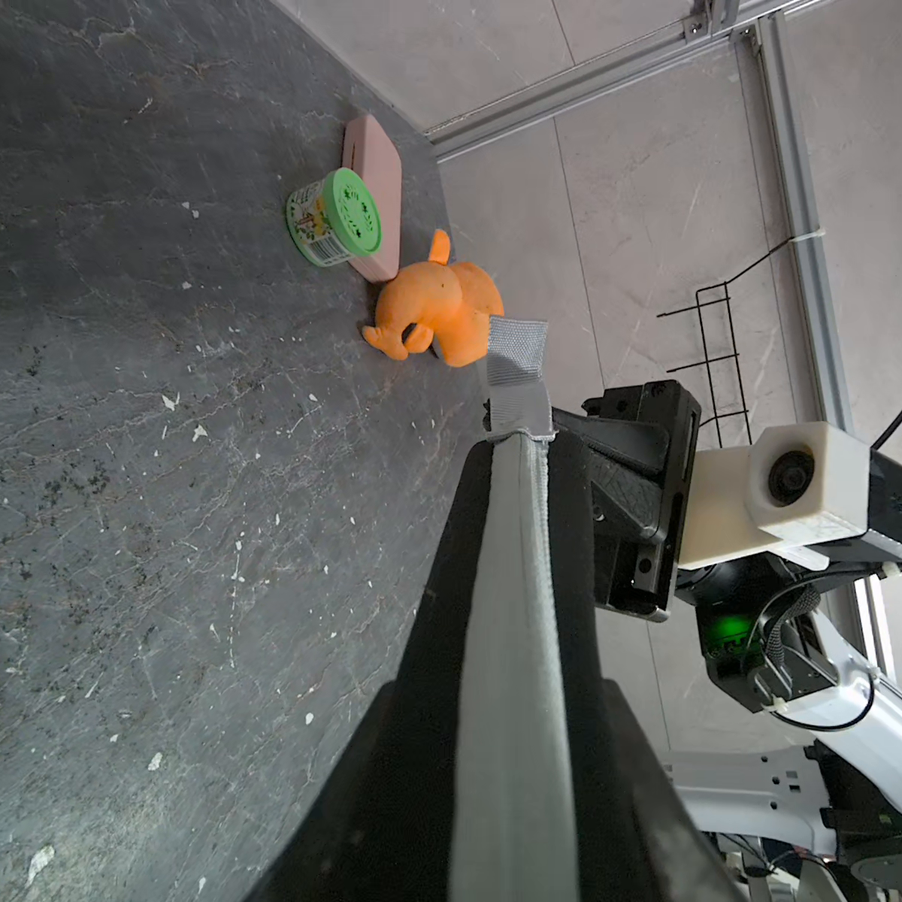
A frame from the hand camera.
Input: Before I do anything, I need to know how wide the green-lidded jar near (x=331, y=214) is. Measure in m.
Output: about 0.080 m
